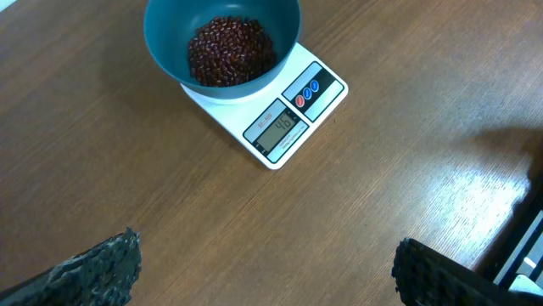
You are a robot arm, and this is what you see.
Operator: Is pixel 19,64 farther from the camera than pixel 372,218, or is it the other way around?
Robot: Pixel 19,64
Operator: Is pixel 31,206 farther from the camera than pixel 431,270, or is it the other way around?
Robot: Pixel 31,206
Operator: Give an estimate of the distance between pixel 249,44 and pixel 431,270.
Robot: Approx. 33.0 centimeters
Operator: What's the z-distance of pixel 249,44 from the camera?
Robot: Approx. 35.0 centimeters
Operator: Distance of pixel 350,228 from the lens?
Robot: Approx. 33.5 centimeters
